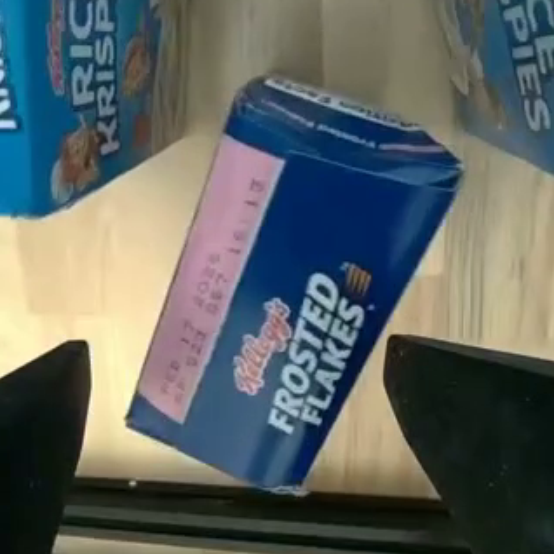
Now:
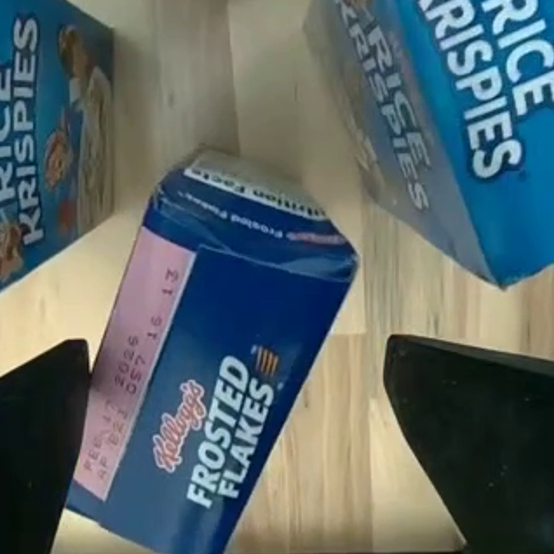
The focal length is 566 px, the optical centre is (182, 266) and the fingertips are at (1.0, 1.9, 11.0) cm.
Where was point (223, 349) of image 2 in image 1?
[312, 265]
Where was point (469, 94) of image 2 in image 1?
out of view
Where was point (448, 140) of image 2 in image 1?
out of view
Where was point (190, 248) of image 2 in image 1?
[278, 154]
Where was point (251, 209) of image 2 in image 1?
[339, 120]
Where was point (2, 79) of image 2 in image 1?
out of view
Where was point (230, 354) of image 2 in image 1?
[319, 271]
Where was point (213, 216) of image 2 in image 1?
[299, 125]
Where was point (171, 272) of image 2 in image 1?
[256, 182]
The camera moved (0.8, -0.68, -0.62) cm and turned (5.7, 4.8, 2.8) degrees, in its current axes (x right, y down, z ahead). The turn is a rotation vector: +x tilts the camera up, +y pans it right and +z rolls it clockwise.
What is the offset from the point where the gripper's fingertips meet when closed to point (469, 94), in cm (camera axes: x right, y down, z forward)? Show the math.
In image 1: out of view, so can't triangulate
Estimated depth ≈ 9.1 cm
Right of the camera = (x − centre x) × depth ÷ focal length = (469 − 182) × 9.1 ÷ 566 = 4.6 cm
Down from the camera = (y − centre y) × depth ÷ focal length = (94 − 266) × 9.1 ÷ 566 = -2.8 cm
Offset = (right, down, depth) − fingertips = (4.6, -2.8, 9.1) − (1.0, 1.9, 11.0) = (3.6, -4.7, -1.9) cm
Between the fingers? no
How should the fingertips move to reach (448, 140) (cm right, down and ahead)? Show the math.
In image 1: out of view, so can't triangulate
Estimated depth ≈ 9.7 cm
Right of the camera = (x − centre x) × depth ÷ focal length = (448 − 182) × 9.7 ÷ 566 = 4.6 cm
Down from the camera = (y − centre y) × depth ÷ focal length = (140 − 266) × 9.7 ÷ 566 = -2.2 cm
Offset = (right, down, depth) − fingertips = (4.6, -2.2, 9.7) − (1.0, 1.9, 11.0) = (3.6, -4.1, -1.3) cm
Between the fingers? no
